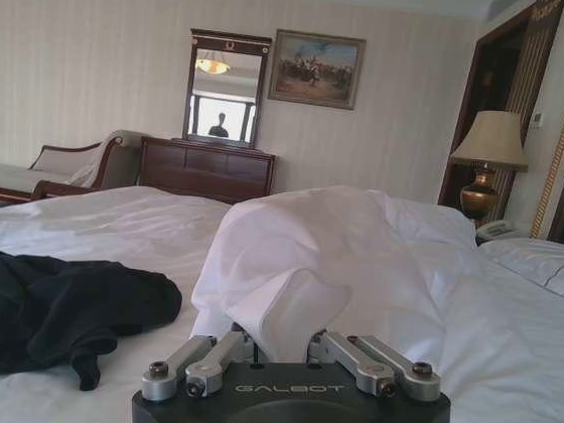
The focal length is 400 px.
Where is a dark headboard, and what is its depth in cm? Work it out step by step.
Position in the image: (220, 172)
Opposite edges: (142, 159), (271, 181)
Apparent size = √((271 − 142)² + (181 − 159)²) = 131 px
Actual size ≈ 113.1 cm
Distance from the camera = focal length × actual size / apparent size = 400 × 113.1 / 131 = 345.3 cm
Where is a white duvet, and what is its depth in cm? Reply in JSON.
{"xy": [502, 338], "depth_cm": 54.8}
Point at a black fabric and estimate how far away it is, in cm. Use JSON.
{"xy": [25, 313], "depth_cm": 49.4}
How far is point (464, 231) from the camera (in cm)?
111.0
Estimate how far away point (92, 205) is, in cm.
134.0
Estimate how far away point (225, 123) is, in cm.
371.8
